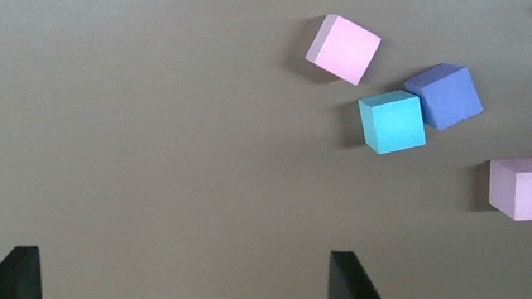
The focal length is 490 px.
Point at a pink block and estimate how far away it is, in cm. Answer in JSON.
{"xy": [343, 48], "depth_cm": 58.2}
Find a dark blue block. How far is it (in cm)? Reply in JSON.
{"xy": [446, 91], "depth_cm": 59.0}
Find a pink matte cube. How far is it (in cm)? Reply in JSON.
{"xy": [525, 186], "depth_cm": 60.5}
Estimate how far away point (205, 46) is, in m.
0.642
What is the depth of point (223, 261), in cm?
68.6
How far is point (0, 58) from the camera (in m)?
0.646
